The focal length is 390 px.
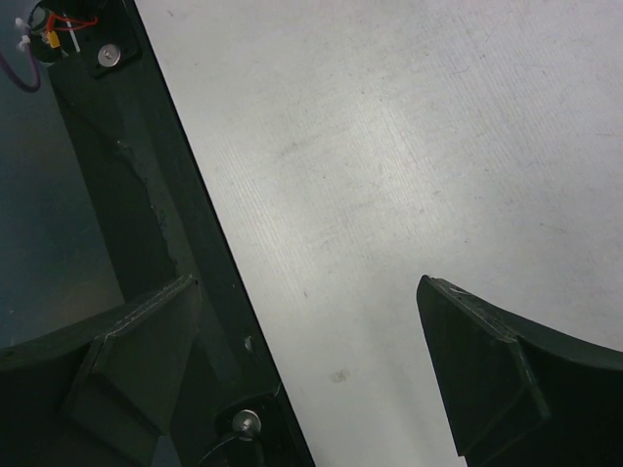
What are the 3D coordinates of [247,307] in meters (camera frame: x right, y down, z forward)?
(-0.066, 0.077, 0.402)

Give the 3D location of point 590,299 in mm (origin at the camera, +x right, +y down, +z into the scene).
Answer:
(251, 59, 345)

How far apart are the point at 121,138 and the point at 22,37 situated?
0.649ft

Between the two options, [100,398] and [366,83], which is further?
[366,83]

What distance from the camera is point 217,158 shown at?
16.58 inches

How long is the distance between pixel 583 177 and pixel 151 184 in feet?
1.445

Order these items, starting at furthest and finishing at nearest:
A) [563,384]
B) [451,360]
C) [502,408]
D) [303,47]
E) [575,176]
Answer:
[303,47] → [575,176] → [451,360] → [502,408] → [563,384]

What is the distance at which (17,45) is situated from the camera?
1.588ft

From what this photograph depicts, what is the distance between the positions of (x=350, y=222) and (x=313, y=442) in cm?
22.0

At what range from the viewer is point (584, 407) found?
6.1 centimetres

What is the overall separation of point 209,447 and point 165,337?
334 mm

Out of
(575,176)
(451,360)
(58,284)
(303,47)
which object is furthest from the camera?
(58,284)

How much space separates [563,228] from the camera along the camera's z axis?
353mm

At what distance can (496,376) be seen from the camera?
3.53 inches

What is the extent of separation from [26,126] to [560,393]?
590 millimetres

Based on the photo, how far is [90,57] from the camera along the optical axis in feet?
1.496

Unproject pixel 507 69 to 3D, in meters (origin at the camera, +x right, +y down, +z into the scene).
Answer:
(0.192, -0.161, 0.374)

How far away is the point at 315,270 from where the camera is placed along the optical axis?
1.283 ft

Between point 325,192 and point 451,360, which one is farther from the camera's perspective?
point 325,192

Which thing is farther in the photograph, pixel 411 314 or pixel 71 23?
pixel 71 23

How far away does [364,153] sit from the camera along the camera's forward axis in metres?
0.392

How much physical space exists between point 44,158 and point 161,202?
0.172m

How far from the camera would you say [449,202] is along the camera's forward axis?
37.4 centimetres
